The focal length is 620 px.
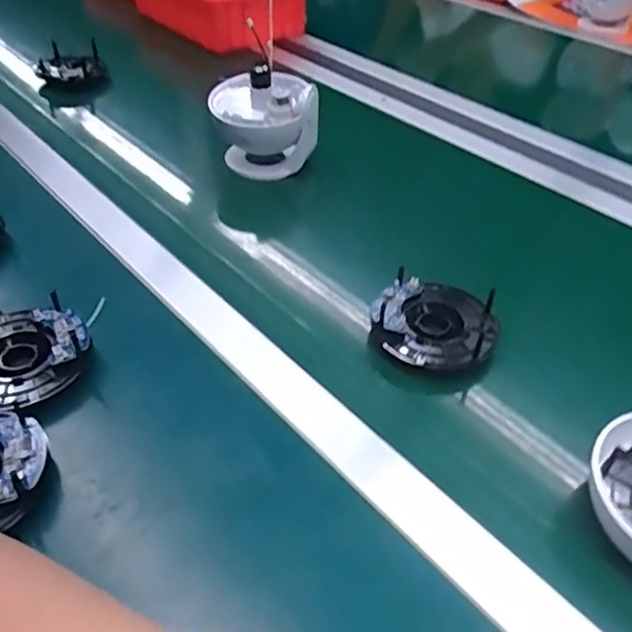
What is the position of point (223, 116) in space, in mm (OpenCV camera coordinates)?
(-99, -214, 665)

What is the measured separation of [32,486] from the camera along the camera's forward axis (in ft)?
1.223

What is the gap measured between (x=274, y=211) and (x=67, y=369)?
357 mm

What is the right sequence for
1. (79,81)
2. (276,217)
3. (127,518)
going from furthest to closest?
(79,81), (276,217), (127,518)

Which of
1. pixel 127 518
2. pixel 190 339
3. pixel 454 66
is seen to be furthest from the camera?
pixel 454 66

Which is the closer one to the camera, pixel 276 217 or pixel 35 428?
pixel 35 428

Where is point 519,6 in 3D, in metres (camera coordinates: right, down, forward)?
(0.391, -0.594, 1.189)

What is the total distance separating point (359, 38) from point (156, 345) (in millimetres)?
1398

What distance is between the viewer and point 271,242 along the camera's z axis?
76.9 centimetres

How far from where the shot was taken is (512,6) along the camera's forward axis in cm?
119.1

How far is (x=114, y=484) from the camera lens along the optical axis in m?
0.401

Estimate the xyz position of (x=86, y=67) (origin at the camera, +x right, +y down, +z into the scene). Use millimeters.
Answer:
(-310, -335, 836)

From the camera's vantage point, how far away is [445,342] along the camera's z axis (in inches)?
19.41

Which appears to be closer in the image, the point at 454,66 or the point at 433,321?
the point at 433,321

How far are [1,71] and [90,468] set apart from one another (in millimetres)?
936

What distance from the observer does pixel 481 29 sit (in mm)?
1517

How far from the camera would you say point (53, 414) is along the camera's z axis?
1.446 feet

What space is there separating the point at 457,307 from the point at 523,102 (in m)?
1.367

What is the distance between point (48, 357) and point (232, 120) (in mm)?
344

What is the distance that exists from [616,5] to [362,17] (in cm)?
68.2

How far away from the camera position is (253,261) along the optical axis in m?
0.577

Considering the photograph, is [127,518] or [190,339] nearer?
[127,518]

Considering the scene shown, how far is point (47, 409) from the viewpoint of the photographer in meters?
0.438
